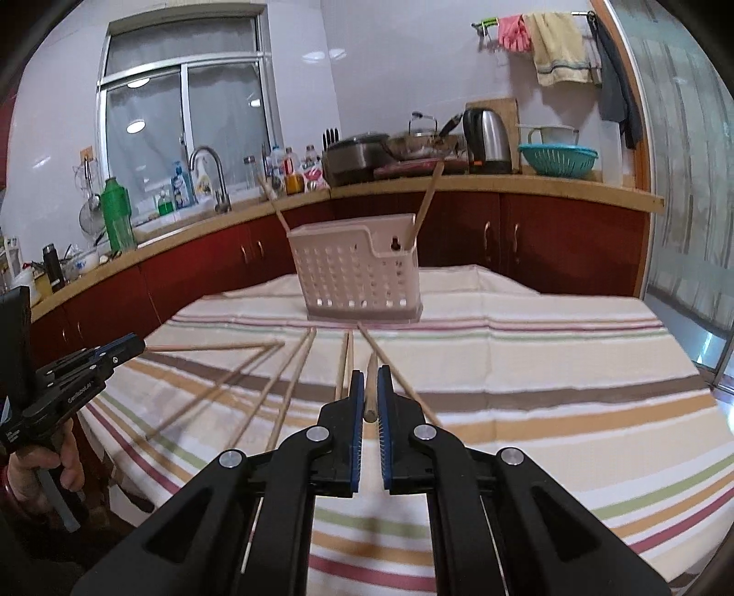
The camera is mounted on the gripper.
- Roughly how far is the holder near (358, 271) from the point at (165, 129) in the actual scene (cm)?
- Between the holder near (358, 271) and the point at (165, 129), the distance is 163.2 centimeters.
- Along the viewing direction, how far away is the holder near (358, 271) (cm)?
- The estimated depth of the holder near (358, 271) from the camera is 38.2 centimeters.
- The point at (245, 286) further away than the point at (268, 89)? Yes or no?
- no
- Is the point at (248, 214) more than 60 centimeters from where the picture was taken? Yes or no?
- yes
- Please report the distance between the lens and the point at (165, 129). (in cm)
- The distance between the lens and the point at (165, 129) is 102.9 centimeters.
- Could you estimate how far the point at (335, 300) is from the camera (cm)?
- By my estimate, the point at (335, 300) is 42.1 centimeters from the camera.
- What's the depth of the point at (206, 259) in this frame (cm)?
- The distance between the lens and the point at (206, 259) is 81.9 centimeters.
